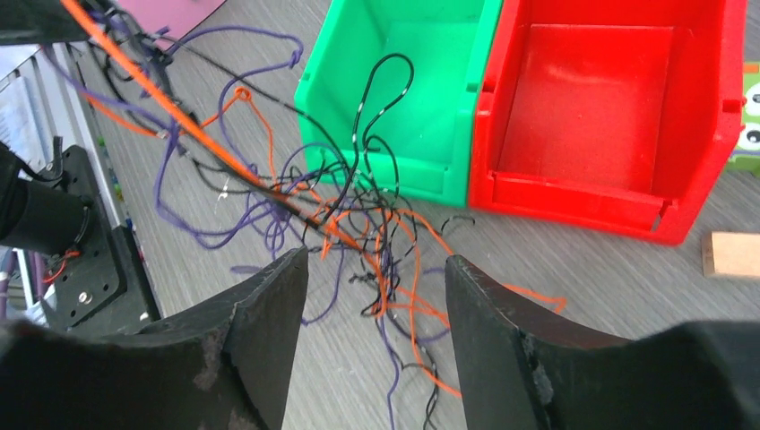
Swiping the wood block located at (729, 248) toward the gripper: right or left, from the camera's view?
left
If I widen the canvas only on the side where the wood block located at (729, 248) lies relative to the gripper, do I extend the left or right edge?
right
